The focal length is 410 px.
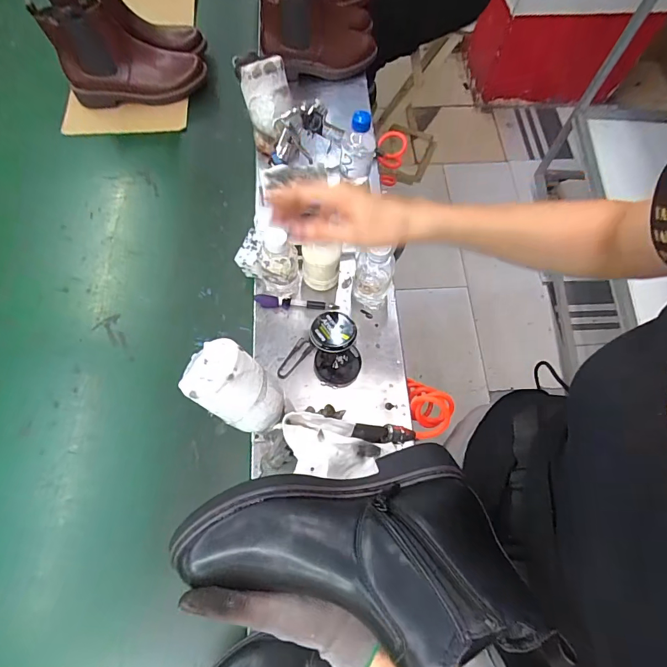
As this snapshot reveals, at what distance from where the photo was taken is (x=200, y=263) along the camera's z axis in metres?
0.72

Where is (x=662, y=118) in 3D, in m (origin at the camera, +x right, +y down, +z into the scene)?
(1.175, -0.767, 1.448)

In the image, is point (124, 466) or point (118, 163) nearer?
point (124, 466)

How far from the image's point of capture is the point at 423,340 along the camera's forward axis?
4.821 feet

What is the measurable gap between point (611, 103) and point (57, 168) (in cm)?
244.7

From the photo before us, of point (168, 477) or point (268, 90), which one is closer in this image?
point (168, 477)

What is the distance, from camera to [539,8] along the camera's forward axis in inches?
67.11

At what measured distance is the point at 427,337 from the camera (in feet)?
4.82

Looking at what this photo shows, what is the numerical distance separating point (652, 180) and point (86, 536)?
201.7cm

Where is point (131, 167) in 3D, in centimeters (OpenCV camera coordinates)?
(-40.3, -33.2, 80.9)

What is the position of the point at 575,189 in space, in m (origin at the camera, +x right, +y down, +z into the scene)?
(1.059, -0.632, 1.776)

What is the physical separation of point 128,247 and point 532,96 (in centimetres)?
220.6

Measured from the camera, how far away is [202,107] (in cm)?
88.9

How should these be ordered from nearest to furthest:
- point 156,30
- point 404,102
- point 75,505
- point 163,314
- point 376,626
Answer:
point 376,626, point 75,505, point 163,314, point 156,30, point 404,102

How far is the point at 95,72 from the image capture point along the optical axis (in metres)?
0.80

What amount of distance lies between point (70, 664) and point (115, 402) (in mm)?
327

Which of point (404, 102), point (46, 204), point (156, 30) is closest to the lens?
point (46, 204)

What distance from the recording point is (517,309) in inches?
56.91

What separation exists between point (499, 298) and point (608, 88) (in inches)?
56.37

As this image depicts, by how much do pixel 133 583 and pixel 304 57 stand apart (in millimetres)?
974

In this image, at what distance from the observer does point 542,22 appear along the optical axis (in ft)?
5.49

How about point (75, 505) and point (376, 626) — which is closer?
point (376, 626)

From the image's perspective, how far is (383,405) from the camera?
0.60 meters
